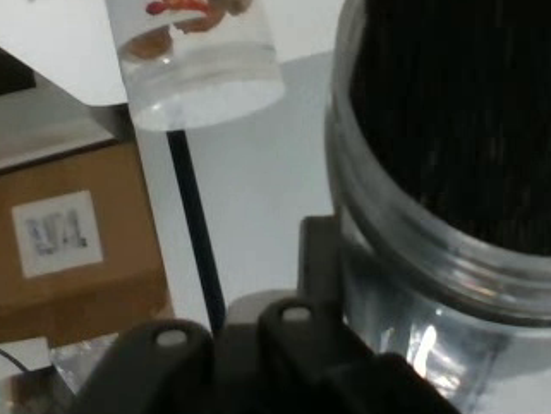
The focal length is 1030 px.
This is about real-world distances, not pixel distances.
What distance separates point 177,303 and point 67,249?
10.16 inches

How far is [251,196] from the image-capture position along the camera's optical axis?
1.151 metres

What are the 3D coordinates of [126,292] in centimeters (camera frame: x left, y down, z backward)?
(18.7, 10.7, -133.2)

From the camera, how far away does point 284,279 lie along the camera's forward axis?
1.138m

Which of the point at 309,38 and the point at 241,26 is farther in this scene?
the point at 309,38

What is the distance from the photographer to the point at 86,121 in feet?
4.051

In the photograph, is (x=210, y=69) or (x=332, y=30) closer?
(x=210, y=69)

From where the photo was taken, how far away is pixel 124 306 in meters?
1.332

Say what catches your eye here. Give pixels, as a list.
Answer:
- black grains [503, 69]
- jar [544, 155]

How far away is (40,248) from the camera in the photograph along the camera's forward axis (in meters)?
1.363

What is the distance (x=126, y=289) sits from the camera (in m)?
1.333

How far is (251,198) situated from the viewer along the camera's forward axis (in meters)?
1.151

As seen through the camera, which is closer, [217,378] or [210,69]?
[217,378]

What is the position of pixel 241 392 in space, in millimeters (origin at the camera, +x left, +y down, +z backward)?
(4, 25, -141)

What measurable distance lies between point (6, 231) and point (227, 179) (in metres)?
0.368

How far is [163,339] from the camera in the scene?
14.0cm

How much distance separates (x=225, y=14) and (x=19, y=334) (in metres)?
1.021

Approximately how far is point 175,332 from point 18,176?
127.2cm
